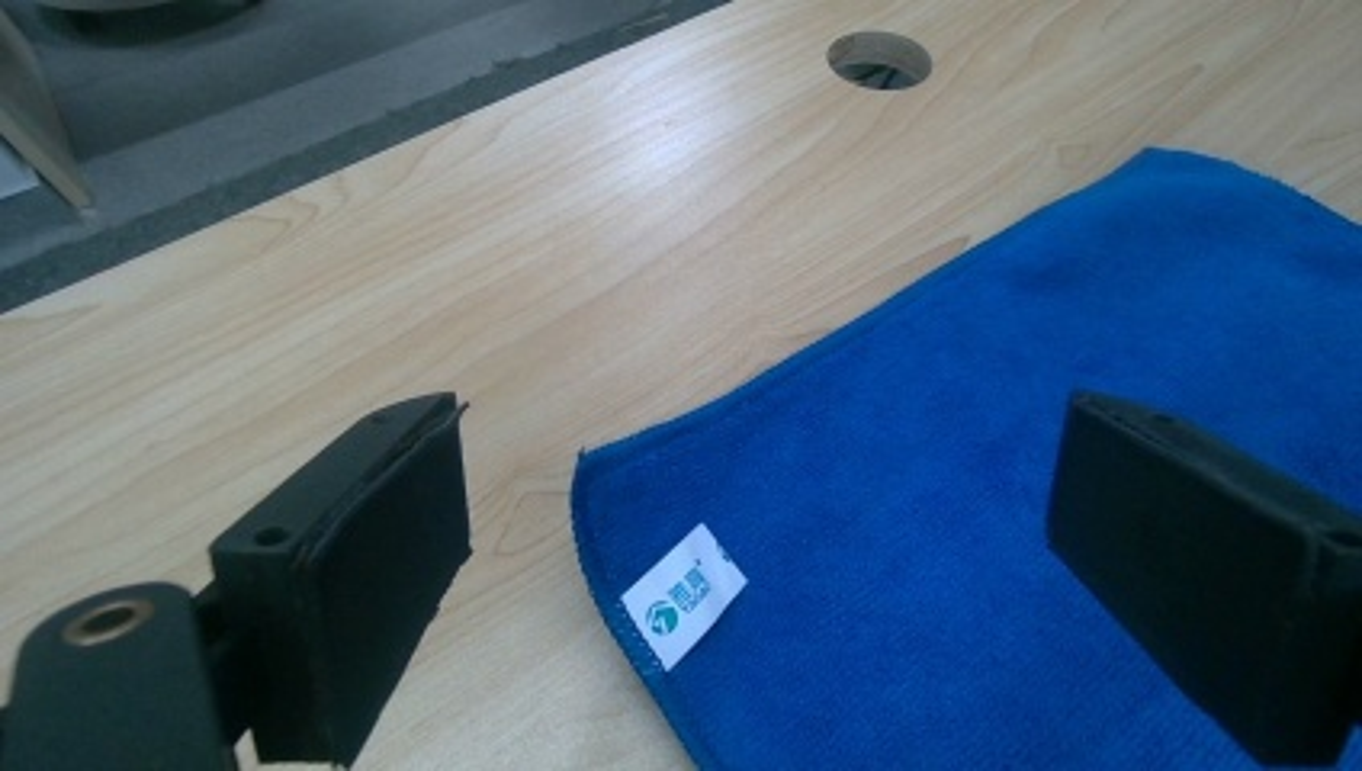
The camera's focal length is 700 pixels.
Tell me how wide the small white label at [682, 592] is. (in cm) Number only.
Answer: 2.0
